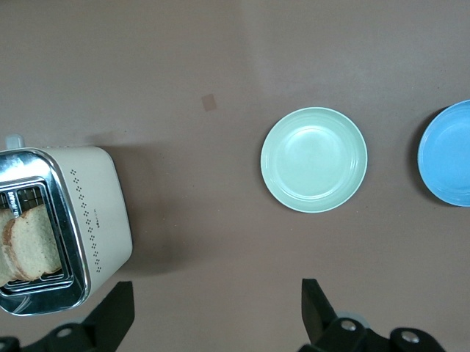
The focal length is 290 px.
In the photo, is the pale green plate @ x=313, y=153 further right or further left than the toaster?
Right.
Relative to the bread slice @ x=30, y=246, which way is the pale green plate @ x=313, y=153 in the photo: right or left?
Right.
